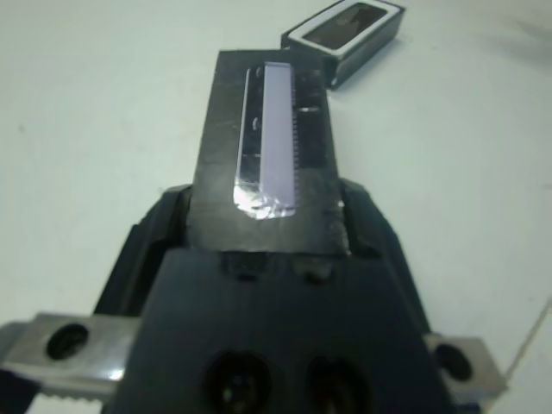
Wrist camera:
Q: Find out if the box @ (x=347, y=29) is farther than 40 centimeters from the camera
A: No.
